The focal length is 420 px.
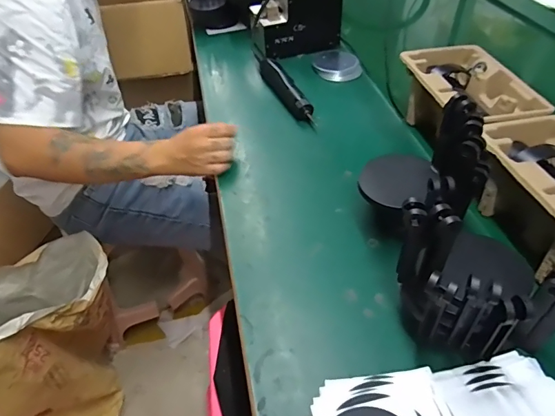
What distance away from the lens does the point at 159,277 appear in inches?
55.46

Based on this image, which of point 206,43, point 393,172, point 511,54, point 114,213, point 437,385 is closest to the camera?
point 437,385

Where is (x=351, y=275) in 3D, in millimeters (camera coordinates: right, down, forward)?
(95, 87, 535)

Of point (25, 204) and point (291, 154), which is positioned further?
point (25, 204)

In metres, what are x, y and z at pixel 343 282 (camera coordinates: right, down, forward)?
(0.084, 0.095, 0.529)

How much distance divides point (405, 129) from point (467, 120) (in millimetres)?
283

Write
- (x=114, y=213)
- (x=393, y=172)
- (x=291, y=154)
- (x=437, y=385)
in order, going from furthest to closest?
(x=114, y=213) → (x=291, y=154) → (x=393, y=172) → (x=437, y=385)

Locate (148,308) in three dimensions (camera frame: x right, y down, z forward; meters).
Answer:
(-0.376, 0.294, 1.199)

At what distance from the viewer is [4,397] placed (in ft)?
2.540

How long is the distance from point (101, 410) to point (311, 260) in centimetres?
80.1

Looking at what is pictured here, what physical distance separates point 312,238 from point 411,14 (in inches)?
55.61

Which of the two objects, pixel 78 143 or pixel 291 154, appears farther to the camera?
pixel 291 154

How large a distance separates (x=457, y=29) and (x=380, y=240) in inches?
43.07

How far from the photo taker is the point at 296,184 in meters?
0.655

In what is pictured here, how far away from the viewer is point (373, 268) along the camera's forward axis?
53.8 cm

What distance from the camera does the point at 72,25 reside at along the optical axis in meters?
0.655

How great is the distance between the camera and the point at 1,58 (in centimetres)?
60.1

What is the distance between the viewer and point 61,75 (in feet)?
2.103

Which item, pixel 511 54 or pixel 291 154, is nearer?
pixel 291 154

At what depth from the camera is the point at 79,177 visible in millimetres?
643

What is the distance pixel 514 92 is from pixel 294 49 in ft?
1.531

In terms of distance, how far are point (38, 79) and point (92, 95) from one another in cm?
18.3

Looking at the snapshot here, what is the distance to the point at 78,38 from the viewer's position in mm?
677
